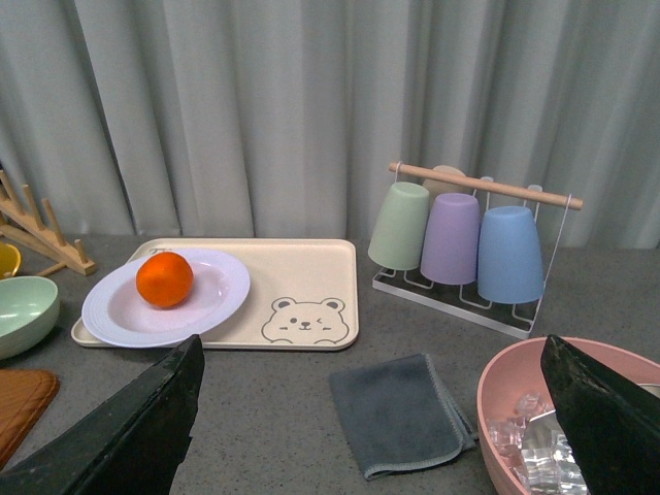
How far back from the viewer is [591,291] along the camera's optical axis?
0.633 meters

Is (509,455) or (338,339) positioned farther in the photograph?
(338,339)

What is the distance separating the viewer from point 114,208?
0.773 meters

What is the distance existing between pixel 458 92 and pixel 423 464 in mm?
547

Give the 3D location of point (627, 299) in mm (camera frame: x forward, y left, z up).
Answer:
(614, -448, -71)

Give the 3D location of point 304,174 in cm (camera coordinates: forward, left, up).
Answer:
(71.6, 4.5, 13.5)

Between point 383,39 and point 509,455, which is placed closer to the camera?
point 509,455

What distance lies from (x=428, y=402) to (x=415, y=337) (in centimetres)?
11.6

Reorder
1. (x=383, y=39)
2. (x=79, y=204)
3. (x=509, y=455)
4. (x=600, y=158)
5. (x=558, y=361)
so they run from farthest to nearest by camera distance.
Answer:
(x=79, y=204) > (x=600, y=158) > (x=383, y=39) > (x=509, y=455) > (x=558, y=361)

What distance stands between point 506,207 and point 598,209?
0.328 meters

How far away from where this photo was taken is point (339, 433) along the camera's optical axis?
0.419m

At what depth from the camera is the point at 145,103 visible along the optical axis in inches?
26.32

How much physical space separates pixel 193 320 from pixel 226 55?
402 millimetres

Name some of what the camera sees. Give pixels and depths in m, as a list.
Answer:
- cup rack (454, 308): 0.578 m
- grey cloth (402, 413): 0.428 m

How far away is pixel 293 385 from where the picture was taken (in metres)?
0.475

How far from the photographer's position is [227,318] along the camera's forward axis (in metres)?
0.577

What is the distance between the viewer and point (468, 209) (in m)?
0.517

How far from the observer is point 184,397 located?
3.46 inches
